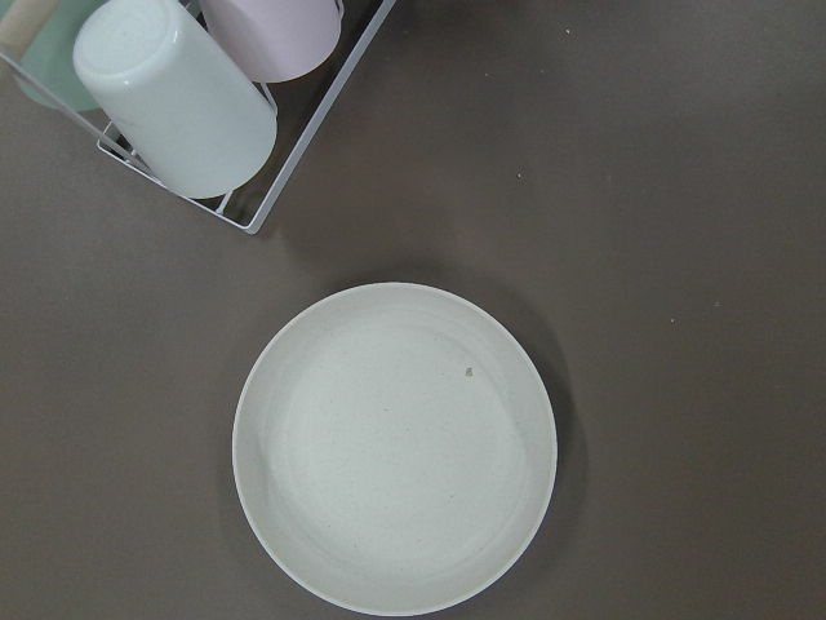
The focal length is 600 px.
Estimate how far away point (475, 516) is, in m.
0.376
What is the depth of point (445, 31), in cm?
42.8
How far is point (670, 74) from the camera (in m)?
0.409
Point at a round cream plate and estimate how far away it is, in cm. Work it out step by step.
Position in the image: (396, 446)
Opposite edges: (232, 449), (556, 449)
Apparent span = 556 − 232 = 324 px
True span ≈ 19.7 cm
Depth = focal length × true span / apparent span = 600 × 19.7 / 324 = 36.5 cm
